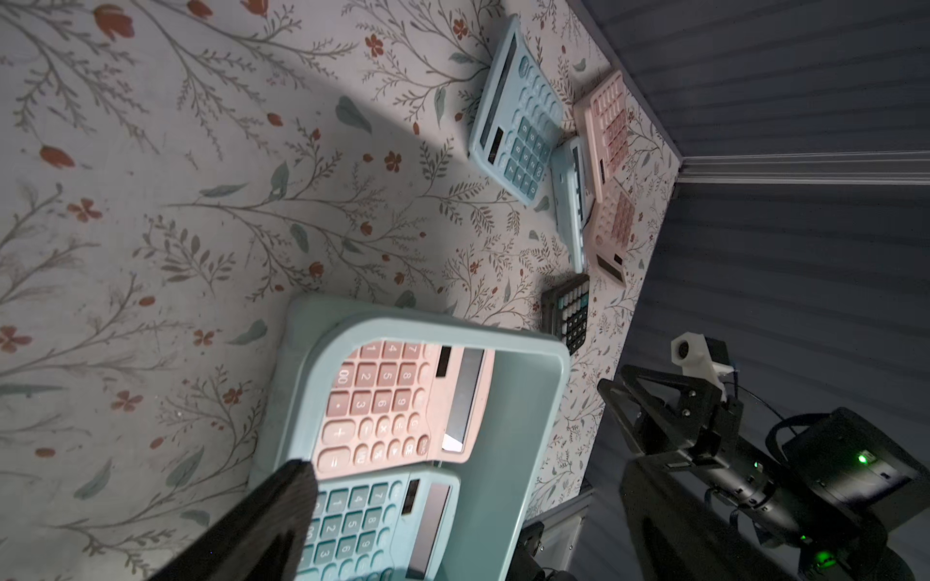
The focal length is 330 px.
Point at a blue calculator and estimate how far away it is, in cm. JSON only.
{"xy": [573, 180], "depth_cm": 33.2}
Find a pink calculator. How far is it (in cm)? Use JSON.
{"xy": [598, 110], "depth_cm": 41.4}
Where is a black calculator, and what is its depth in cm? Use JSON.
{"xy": [566, 299], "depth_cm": 47.5}
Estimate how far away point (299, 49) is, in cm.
22.7
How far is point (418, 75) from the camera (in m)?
0.28
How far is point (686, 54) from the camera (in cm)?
44.7
